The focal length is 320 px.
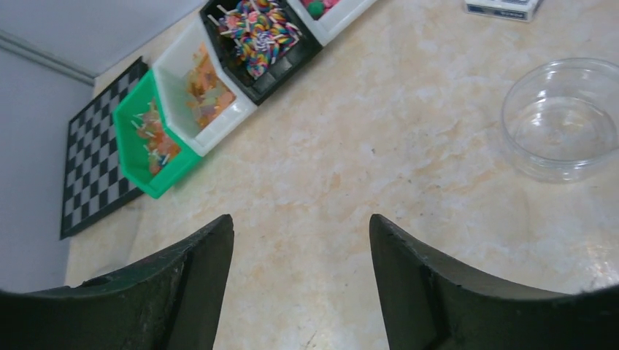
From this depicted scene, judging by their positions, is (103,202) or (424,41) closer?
(424,41)

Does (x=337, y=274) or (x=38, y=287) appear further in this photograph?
(x=38, y=287)

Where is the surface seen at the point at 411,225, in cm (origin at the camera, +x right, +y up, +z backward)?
(10.5, -5.0, -32.6)

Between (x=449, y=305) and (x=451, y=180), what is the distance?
0.896 feet

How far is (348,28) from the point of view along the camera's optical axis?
0.42 metres

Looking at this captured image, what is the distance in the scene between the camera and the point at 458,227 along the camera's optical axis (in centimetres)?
30.2

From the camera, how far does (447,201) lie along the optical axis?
312 millimetres

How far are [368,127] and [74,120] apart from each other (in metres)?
0.79

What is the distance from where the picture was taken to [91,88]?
2.856 feet

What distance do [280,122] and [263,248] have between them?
176 mm

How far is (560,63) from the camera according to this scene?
28.3 centimetres

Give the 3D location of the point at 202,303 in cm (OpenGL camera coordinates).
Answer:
(-3.6, -4.2, -10.4)

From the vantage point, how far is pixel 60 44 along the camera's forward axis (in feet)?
2.46

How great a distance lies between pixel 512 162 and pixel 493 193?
3.4 cm

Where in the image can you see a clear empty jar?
(563, 117)

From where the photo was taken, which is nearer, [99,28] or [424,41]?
[424,41]

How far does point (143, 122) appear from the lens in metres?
0.57

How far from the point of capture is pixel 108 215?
0.65 m
